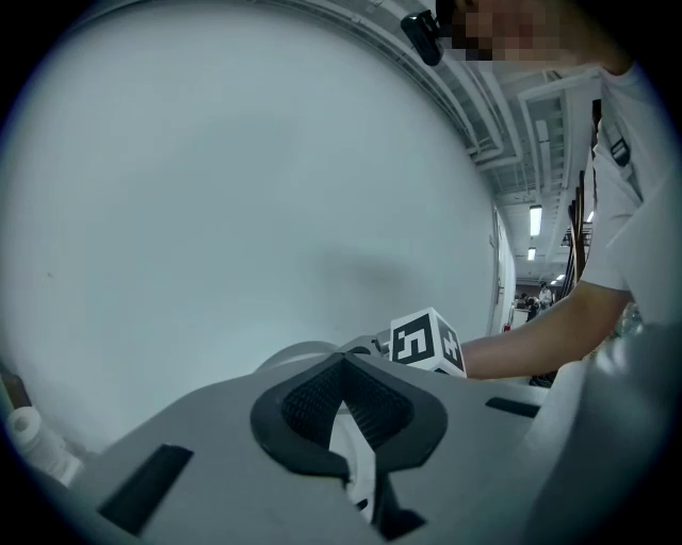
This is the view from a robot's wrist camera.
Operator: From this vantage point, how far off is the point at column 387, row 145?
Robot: ~48.7 cm
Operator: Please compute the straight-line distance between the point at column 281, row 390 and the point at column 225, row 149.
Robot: ~42.7 cm
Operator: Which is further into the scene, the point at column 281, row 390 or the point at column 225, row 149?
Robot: the point at column 225, row 149
